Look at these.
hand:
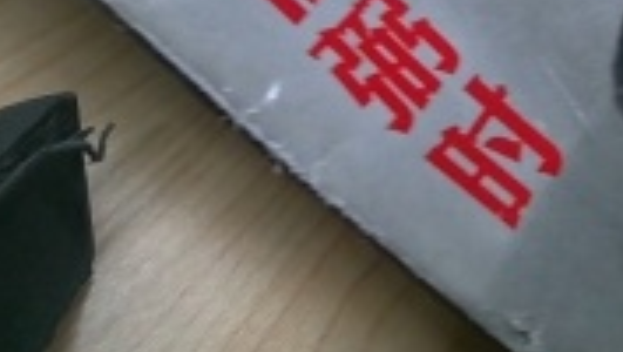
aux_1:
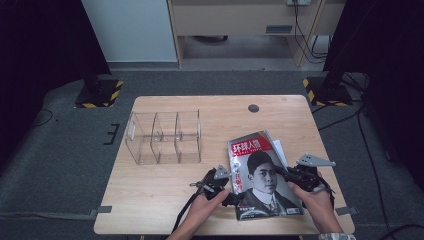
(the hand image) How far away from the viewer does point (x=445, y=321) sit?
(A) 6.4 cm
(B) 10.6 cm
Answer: B
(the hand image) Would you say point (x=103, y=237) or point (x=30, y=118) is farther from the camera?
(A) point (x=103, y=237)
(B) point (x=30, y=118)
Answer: A
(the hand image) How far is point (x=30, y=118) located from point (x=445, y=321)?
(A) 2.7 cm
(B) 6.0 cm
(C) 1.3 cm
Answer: B
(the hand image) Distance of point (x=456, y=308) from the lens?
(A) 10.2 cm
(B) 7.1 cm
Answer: A
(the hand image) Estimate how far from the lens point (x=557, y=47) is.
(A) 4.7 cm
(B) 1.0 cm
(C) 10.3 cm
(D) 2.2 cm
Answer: C
